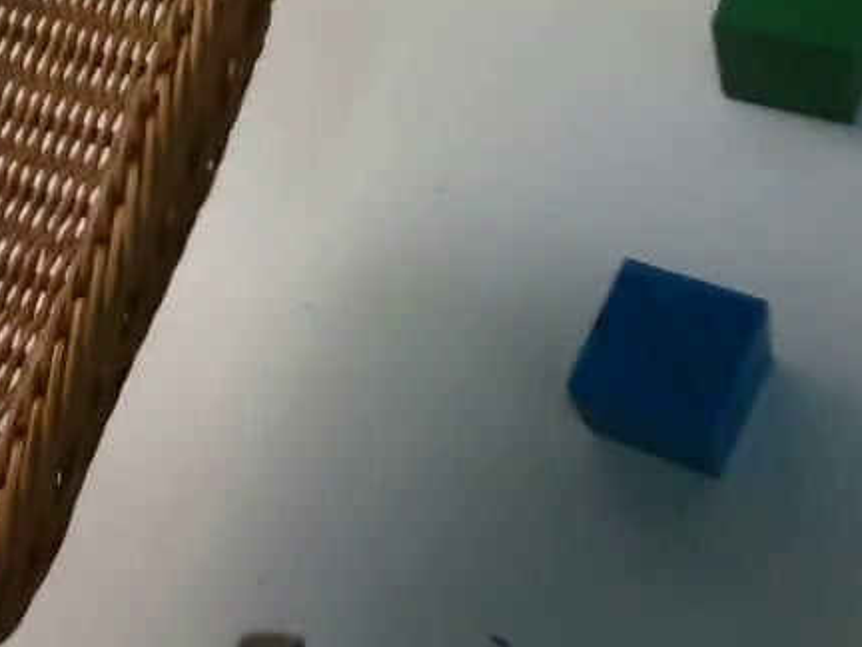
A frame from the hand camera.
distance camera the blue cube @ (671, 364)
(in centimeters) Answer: 39.6 cm
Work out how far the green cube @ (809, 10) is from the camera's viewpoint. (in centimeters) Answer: 42.6 cm
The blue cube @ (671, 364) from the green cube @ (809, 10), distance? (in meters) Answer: 0.138 m
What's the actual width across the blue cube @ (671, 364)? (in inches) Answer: 2.5 in
